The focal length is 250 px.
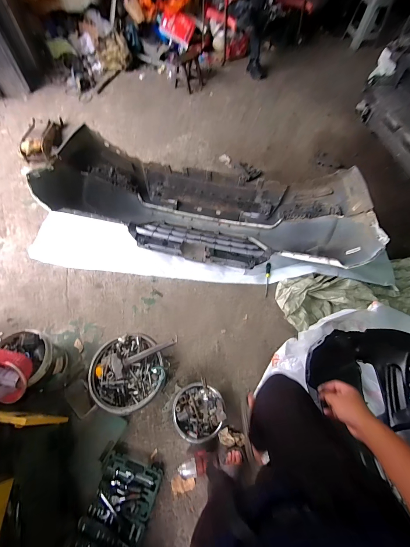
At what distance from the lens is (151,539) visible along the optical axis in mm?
1063

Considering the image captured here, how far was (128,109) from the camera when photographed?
2414mm

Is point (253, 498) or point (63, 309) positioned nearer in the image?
point (253, 498)

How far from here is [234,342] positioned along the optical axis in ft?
4.79

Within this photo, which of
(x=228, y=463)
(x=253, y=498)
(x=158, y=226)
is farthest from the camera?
(x=158, y=226)

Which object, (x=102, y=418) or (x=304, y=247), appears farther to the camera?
(x=304, y=247)

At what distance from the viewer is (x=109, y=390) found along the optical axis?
47.90 inches

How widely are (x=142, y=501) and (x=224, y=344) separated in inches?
30.93

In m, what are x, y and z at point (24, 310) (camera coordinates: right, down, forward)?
(-1.067, 0.220, 1.489)

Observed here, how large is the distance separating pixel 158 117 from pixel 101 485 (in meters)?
2.77

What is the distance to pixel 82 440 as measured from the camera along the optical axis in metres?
1.19

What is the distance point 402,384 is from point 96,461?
4.797 ft

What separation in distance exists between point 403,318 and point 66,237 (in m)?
2.16

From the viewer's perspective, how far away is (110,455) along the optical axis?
118.6 cm

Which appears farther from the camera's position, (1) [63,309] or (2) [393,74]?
(2) [393,74]

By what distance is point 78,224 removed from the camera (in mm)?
1840

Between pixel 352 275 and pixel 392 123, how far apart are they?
3.675 feet

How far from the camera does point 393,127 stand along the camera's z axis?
174.4cm

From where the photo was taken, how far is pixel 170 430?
1264 mm

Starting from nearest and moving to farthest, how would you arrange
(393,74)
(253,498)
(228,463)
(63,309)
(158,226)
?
(253,498), (228,463), (63,309), (158,226), (393,74)

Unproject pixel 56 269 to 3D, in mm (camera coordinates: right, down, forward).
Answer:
(-949, -25, 1610)

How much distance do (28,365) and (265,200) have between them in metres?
1.68

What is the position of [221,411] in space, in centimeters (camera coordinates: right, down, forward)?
(8.0, 65.9, 120.4)
